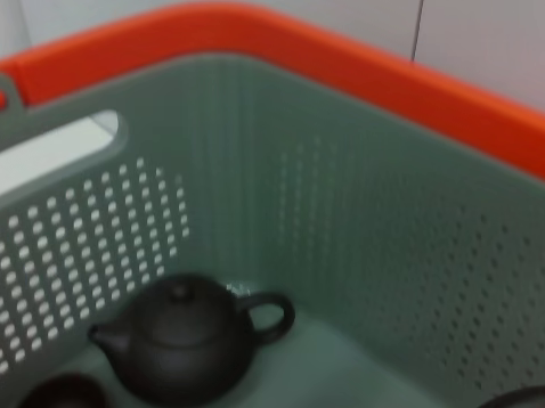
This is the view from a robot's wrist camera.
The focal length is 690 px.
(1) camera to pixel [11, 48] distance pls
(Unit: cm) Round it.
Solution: 65
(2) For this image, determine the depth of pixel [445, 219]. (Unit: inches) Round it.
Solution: 13
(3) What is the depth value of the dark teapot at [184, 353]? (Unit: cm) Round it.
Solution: 37
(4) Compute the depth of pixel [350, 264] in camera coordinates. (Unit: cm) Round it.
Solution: 38
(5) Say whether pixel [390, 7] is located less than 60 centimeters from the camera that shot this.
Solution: yep
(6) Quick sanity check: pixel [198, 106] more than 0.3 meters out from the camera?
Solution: yep
